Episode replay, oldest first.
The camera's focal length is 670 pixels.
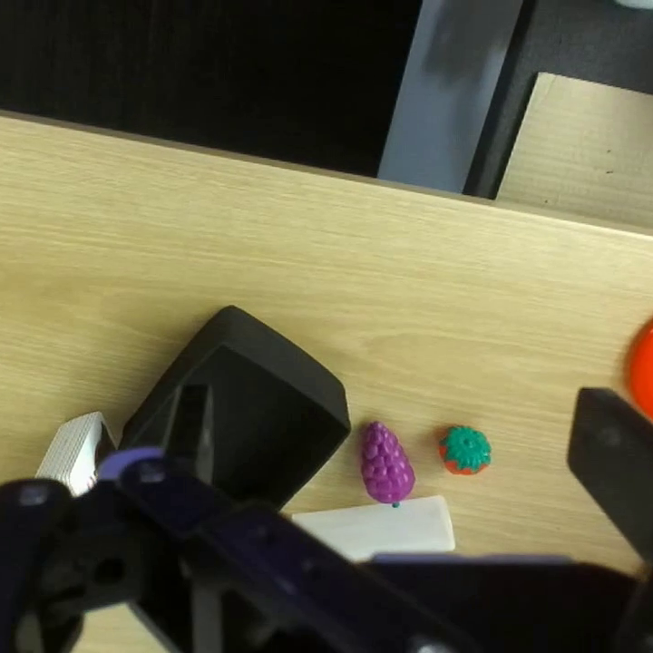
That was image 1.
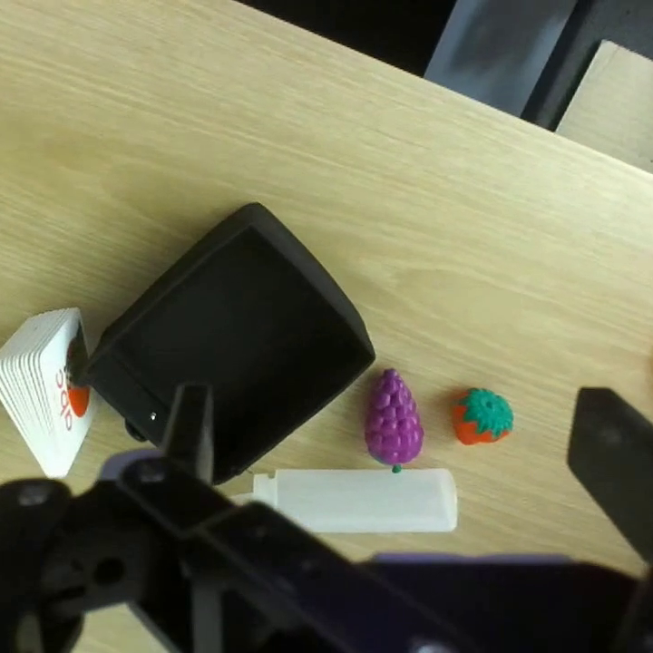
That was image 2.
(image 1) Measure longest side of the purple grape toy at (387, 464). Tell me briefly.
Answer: close to 0.076 m
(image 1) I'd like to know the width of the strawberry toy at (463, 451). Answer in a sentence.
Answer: I'd put it at 0.047 m.
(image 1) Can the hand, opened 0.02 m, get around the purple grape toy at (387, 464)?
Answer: no
